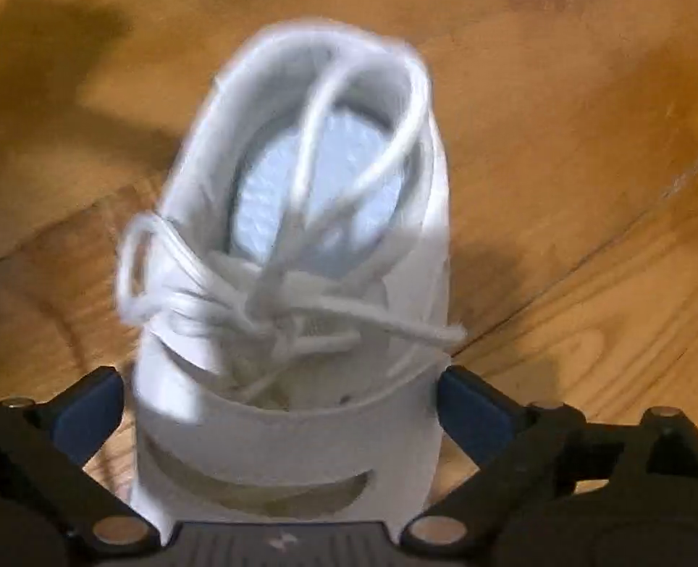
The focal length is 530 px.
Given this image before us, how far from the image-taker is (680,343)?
259 millimetres

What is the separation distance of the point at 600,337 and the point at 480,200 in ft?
0.31

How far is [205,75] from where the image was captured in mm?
267

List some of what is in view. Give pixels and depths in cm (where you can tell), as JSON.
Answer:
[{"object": "white lace-up sneaker", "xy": [299, 267]}, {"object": "wooden floor", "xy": [603, 50], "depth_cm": 29.8}]

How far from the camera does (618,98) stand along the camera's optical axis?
0.951 feet

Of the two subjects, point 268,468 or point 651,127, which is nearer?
point 268,468

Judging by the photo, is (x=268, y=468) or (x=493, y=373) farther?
(x=493, y=373)

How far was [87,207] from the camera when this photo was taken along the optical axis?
24.6 cm

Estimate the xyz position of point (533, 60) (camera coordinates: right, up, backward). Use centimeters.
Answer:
(11.2, 12.9, -28.9)

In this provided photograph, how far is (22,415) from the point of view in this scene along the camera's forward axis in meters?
0.08

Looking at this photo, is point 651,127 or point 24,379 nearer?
point 24,379

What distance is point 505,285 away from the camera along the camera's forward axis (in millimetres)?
257

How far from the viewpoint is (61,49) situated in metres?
0.26

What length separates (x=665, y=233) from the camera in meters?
0.27

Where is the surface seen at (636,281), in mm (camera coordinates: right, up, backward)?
(156, -1, -264)

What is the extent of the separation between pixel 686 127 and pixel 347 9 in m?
0.23

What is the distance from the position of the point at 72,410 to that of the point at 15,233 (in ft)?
0.64

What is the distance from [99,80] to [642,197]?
12.33 inches
